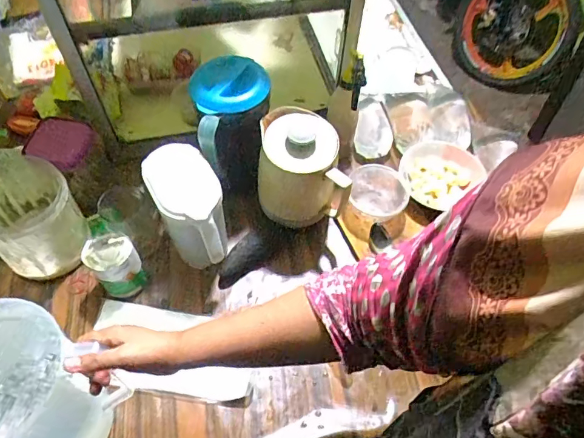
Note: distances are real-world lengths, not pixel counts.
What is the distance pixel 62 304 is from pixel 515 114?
1.886 meters

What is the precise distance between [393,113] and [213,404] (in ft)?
2.161

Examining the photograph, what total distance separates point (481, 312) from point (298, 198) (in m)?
0.533

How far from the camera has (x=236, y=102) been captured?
669 millimetres

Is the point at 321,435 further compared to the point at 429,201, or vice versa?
the point at 429,201

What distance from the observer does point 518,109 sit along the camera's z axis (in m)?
1.919

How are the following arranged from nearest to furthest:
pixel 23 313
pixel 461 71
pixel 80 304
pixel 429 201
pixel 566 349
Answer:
pixel 566 349 < pixel 23 313 < pixel 80 304 < pixel 429 201 < pixel 461 71

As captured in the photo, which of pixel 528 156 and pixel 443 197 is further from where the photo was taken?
pixel 443 197

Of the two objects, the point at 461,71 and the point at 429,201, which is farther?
the point at 461,71

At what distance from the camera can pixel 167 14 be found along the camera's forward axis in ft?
2.503

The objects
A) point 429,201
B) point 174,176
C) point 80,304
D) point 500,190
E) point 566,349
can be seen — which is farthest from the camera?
point 429,201

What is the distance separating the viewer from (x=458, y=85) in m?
1.913

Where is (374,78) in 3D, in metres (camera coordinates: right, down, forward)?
(0.204, -0.349, 1.120)

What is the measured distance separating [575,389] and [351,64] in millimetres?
686

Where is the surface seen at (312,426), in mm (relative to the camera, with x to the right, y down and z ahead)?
(30, 304, 657)

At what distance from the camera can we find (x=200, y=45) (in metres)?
1.029

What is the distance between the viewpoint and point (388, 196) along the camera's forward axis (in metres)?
0.819

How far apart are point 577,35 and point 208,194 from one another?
1.766 metres

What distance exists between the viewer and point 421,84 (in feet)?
3.243

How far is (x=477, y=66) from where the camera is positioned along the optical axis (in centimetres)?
186.3

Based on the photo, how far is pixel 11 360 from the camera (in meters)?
0.477

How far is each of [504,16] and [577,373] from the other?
74.65 inches

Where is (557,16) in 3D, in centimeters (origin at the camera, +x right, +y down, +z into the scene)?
(97.1, -74.0, 166.5)
